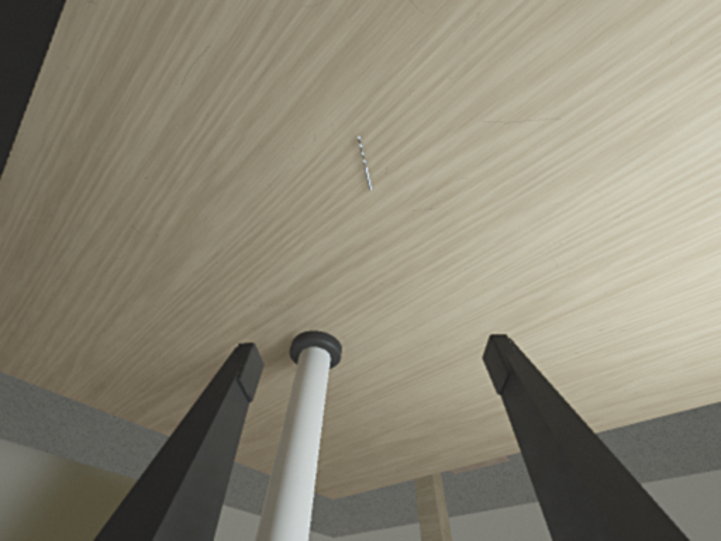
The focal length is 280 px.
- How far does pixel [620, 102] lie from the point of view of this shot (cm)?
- Estimated at 26.4 cm.
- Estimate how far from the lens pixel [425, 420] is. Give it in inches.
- Its depth is about 25.0 in.
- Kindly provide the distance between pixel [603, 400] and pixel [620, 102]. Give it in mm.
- Approximately 579 mm.
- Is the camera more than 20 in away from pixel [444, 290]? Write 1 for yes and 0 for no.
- 0
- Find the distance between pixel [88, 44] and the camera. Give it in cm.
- Roughly 24.9 cm from the viewpoint.
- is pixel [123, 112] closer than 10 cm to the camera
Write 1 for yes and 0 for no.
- 0
